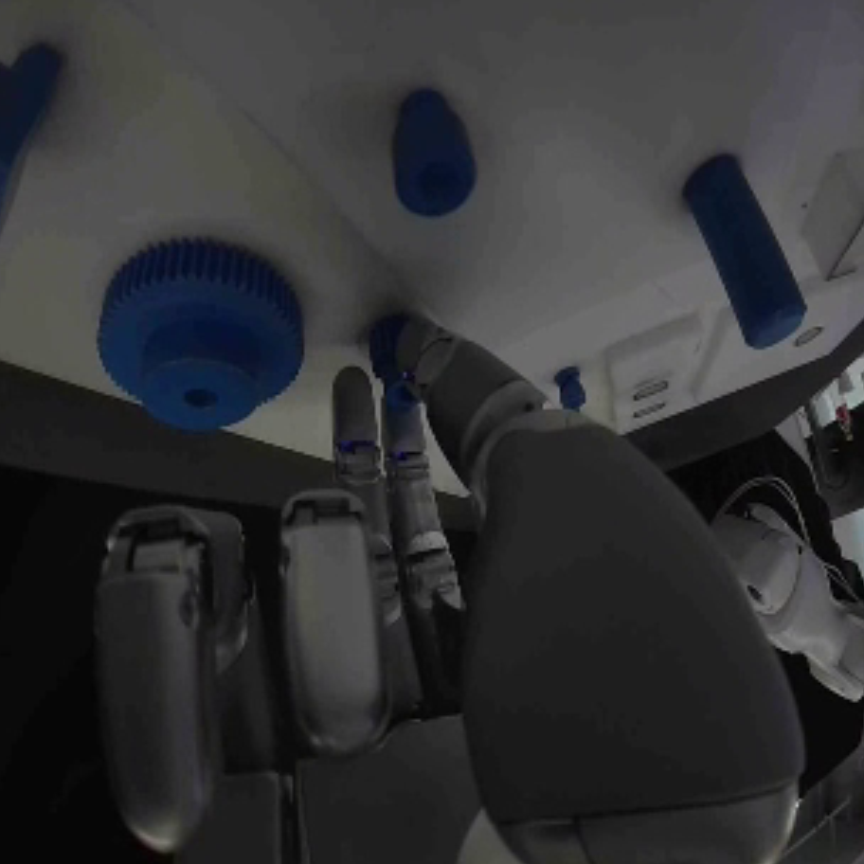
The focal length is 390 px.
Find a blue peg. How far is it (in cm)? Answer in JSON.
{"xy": [433, 146], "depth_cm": 4.6}
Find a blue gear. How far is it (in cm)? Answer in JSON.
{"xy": [197, 328], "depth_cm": 7.4}
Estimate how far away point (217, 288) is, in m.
0.07
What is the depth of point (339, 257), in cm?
9.1
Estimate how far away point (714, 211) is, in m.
0.07
